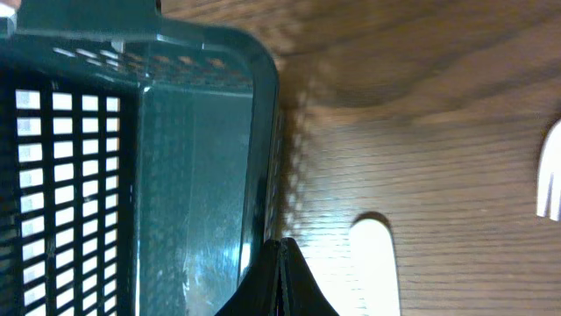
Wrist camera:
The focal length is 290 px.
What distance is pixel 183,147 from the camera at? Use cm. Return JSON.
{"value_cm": 18.9}
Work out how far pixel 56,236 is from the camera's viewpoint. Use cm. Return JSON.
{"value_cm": 15.7}
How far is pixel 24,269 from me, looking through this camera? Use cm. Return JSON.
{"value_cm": 14.7}
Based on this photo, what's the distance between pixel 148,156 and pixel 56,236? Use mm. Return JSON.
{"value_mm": 68}
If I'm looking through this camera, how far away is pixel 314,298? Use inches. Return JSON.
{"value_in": 2.4}
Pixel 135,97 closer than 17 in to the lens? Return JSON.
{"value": true}
